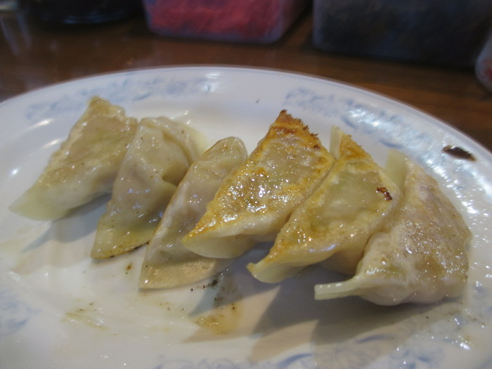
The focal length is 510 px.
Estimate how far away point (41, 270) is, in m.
0.244
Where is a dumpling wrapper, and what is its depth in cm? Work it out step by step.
Pixel: (333, 216)
Edges: (274, 282), (378, 165)
Size in the image = √((378 - 274)² + (282 - 165)²) = 157 px
Real size ≈ 6.5 cm
Depth = focal length × real size / size in the image = 510 × 6.5 / 157 = 21.1 cm
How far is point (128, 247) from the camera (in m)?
0.257
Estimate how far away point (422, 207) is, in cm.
21.6
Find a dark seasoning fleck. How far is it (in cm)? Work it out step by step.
Pixel: (458, 152)
Edges: (443, 147), (475, 159)
Size in the image = √((475 - 443)² + (159 - 147)²) = 34 px
Real size ≈ 1.8 cm
Depth = focal length × real size / size in the image = 510 × 1.8 / 34 = 27.0 cm
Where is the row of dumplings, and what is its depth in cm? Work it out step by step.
Pixel: (256, 206)
Edges: (46, 171), (467, 241)
Size in the image = √((467 - 46)² + (241 - 171)²) = 427 px
Real size ≈ 19.4 cm
Depth = focal length × real size / size in the image = 510 × 19.4 / 427 = 23.2 cm
